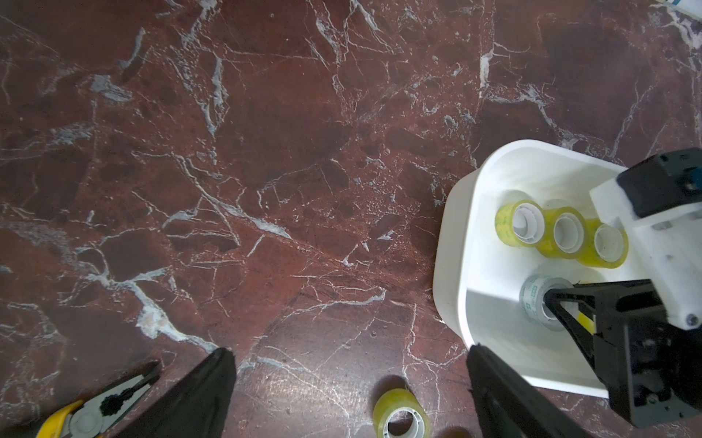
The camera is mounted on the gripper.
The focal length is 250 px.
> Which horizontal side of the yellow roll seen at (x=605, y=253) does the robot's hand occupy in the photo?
left
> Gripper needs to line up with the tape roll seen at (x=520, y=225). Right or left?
right
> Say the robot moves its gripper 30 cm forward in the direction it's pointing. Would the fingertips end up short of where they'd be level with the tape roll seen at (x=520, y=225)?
No.
